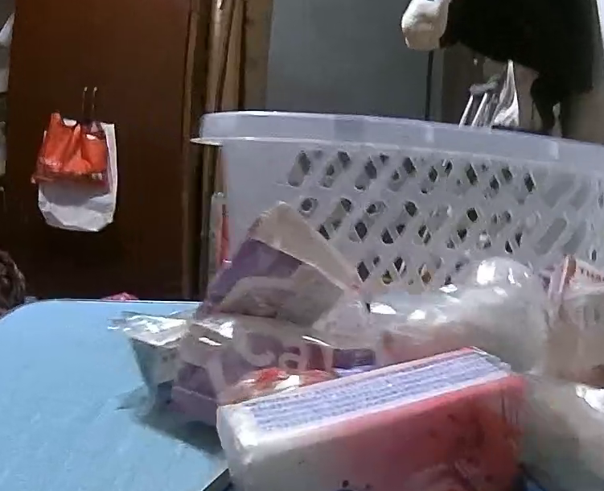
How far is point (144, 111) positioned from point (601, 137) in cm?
173.5

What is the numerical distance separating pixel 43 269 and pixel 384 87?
5.681ft

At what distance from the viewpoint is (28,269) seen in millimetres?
2383

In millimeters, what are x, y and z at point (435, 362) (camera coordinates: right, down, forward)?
(32, 28, 141)

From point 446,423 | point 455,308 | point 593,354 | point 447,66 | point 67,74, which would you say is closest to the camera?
point 446,423

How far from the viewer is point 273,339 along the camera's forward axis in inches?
8.30

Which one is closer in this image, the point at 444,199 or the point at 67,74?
the point at 444,199

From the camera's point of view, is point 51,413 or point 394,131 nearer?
point 51,413

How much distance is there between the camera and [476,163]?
0.954 feet

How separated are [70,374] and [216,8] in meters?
2.687

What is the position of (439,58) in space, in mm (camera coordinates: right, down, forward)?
(643, -932, 2792)

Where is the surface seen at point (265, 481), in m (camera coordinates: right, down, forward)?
(-0.008, 0.046, 0.111)

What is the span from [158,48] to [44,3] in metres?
0.570

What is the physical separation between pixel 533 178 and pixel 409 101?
8.548 ft

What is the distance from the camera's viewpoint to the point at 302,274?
0.716ft

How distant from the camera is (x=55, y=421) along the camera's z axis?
23.8 cm

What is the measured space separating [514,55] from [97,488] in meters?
1.337

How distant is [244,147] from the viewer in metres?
0.295

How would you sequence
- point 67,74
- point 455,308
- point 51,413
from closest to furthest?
point 455,308
point 51,413
point 67,74

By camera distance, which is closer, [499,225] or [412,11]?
[499,225]

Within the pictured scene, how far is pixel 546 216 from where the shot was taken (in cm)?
30.2

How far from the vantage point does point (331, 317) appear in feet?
0.702

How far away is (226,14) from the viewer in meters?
2.709
